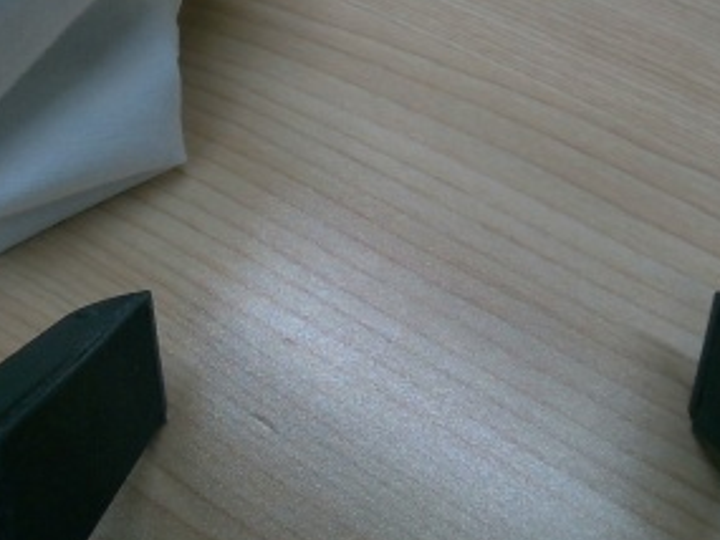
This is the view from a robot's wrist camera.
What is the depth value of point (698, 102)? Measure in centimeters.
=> 12.6
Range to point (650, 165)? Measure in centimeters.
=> 11.8
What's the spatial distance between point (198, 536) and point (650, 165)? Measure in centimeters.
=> 11.5
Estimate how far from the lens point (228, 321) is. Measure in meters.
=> 0.105
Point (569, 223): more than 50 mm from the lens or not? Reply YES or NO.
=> YES
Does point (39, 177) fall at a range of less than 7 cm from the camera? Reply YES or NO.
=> NO
